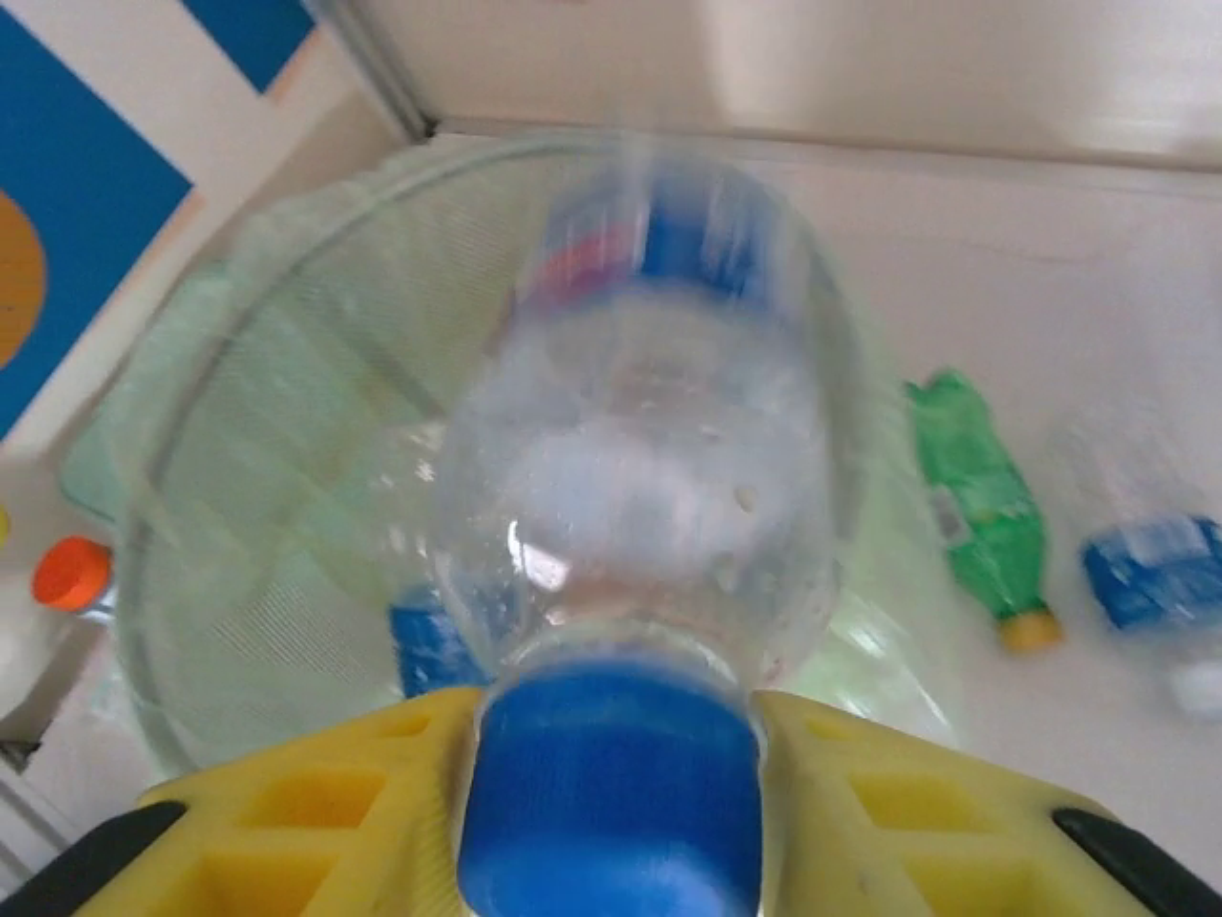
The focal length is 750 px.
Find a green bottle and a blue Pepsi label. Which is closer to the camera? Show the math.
Green bottle: at (990, 520), depth ≈ 39.6 cm
Blue Pepsi label: at (1152, 572), depth ≈ 35.7 cm
Comparison: 35.7 < 39.6
Answer: blue Pepsi label
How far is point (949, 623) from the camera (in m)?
0.43
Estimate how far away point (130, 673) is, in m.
0.24
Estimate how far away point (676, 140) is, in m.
0.70
